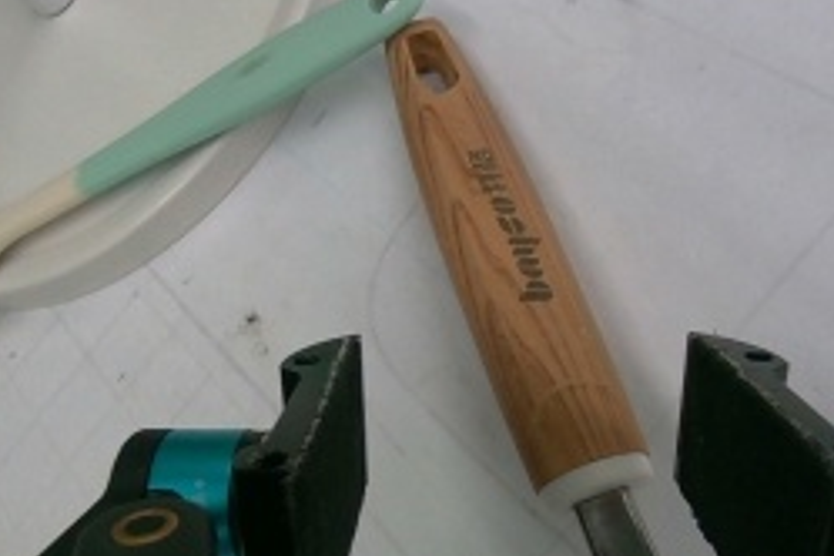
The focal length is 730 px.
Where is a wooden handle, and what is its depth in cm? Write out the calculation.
Location: (544, 356)
Opposite edges: (454, 270), (550, 230)
Size in the image = √((550 − 454)² + (270 − 230)²) = 104 px
Actual size ≈ 2.0 cm
Distance = focal length × actual size / size in the image = 730 × 2.0 / 104 = 14.0 cm
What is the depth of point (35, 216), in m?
0.202
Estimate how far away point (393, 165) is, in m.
0.180
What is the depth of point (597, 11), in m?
0.168
